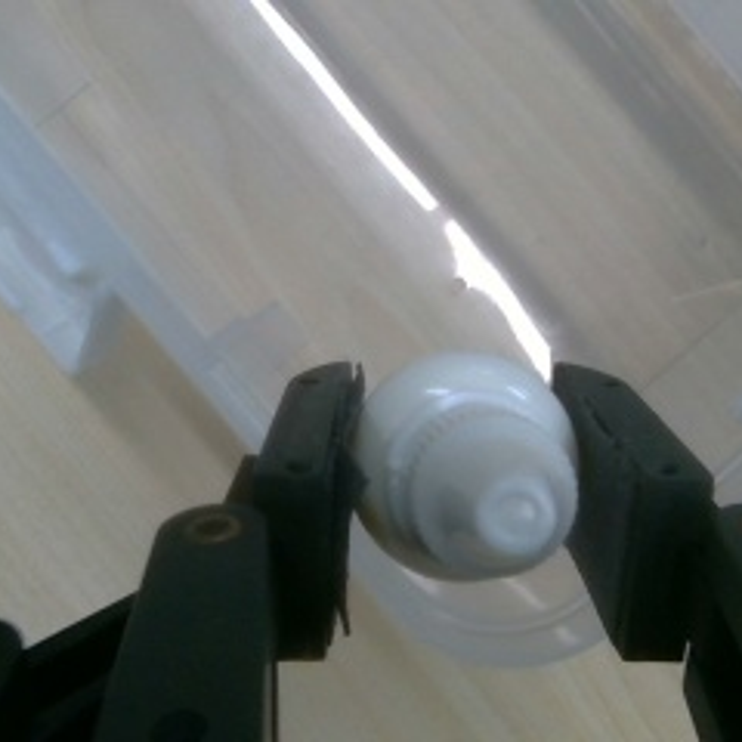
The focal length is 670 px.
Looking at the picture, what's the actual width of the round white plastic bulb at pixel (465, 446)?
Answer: 2.6 centimeters
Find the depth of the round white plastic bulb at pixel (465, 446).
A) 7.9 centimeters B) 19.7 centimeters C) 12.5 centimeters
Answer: A)
